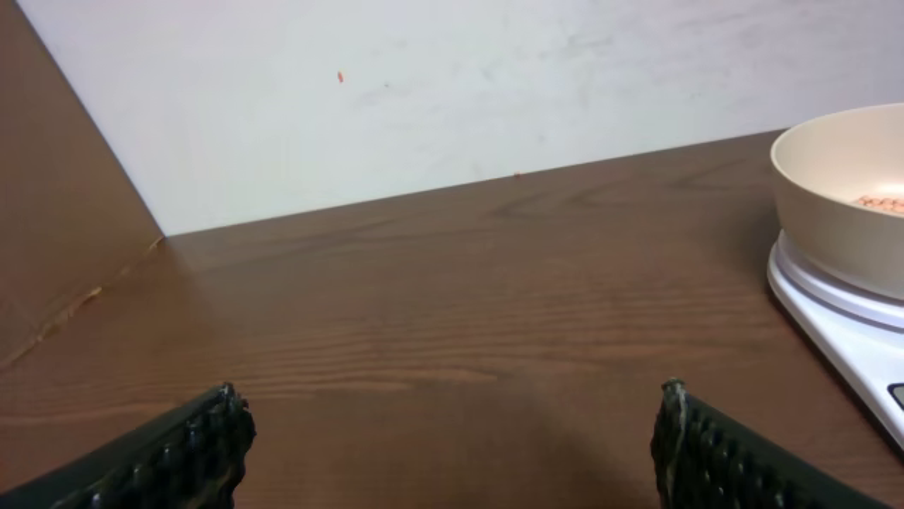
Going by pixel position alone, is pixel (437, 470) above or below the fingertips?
below

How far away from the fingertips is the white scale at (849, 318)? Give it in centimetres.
29 centimeters

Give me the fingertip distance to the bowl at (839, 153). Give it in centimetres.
38 centimeters

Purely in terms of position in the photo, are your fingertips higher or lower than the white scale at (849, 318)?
lower

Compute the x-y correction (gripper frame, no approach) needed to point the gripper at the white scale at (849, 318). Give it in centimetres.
right by 23 centimeters, then down by 8 centimeters

